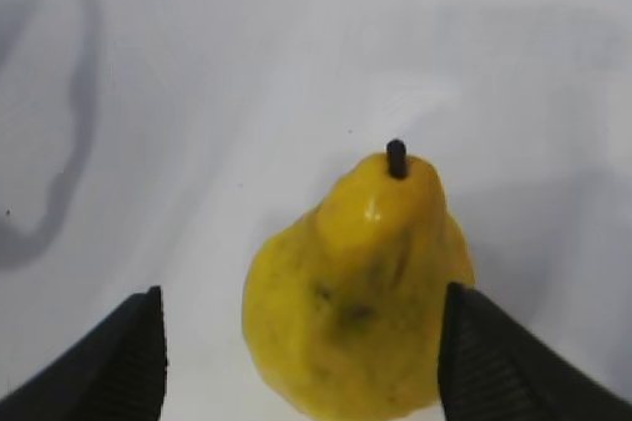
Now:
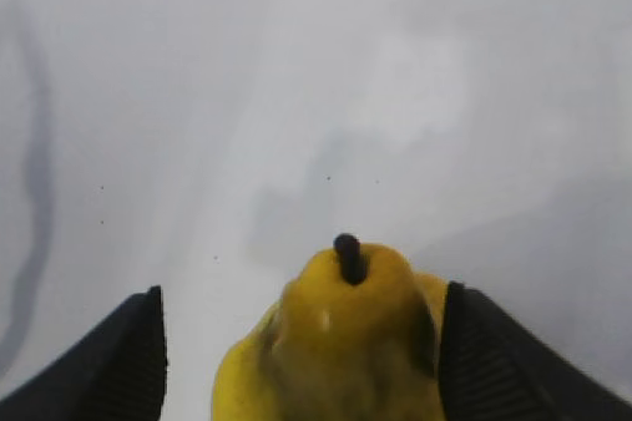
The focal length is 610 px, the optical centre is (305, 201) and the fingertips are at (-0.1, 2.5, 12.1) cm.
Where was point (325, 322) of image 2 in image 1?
[371, 204]
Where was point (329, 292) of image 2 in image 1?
[378, 182]
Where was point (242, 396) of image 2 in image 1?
[279, 271]
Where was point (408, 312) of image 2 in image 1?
[434, 206]
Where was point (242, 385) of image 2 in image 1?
[280, 263]
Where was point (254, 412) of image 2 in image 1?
[290, 282]
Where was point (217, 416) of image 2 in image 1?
[252, 291]
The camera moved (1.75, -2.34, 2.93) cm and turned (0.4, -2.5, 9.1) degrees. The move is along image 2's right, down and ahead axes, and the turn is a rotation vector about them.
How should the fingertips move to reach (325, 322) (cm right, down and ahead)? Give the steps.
Same point in image 1: (371, 204)
Lens distortion: small
Without the rotation = (371, 204) rotated by (-0.4, 2.5, -9.1) degrees = (398, 196)
Parallax in y = 196 - 322 = -126 px
Pixels from centre = 196 - 201 = -5 px
Depth = (focal length * move down - pixels from centre * move ahead) / parallax = (610 * (-2.34) - (-5) * 2.93) / (-126) = (-1427.4 - (-14.65)) / (-126) = -1412.75 / (-126) = 11.2 cm
Right of the camera = (x - centre x) * depth / focal length = (325 - 305) * 11.2 / 610 = 0.4 cm
Down from the camera = (y - centre y) * depth / focal length = (322 - 201) * 11.2 / 610 = 2.2 cm
From the fingertips = (right, down, depth) - fingertips = (0.4, 2.2, 11.2) - (-0.1, 2.5, 12.1) = (0.5, -0.3, -0.9) cm
Is that point where the fingertips would close? yes
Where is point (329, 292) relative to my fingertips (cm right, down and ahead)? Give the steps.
Same point in image 1: (378, 182)
Lens distortion: small
Without the rotation = (378, 182) rotated by (-0.4, 2.5, -9.1) degrees = (401, 173)
Parallax in y = 173 - 292 = -119 px
Pixels from centre = 173 - 201 = -28 px
Depth = (focal length * move down - pixels from centre * move ahead) / parallax = (610 * (-2.34) - (-28) * 2.93) / (-119) = (-1427.4 - (-82.04)) / (-119) = -1345.36 / (-119) = 11.3 cm
Right of the camera = (x - centre x) * depth / focal length = (329 - 305) * 11.3 / 610 = 0.4 cm
Down from the camera = (y - centre y) * depth / focal length = (292 - 201) * 11.3 / 610 = 1.7 cm
From the fingertips = (right, down, depth) - fingertips = (0.4, 1.7, 11.3) - (-0.1, 2.5, 12.1) = (0.5, -0.8, -0.8) cm
Is that point where the fingertips would close? maybe
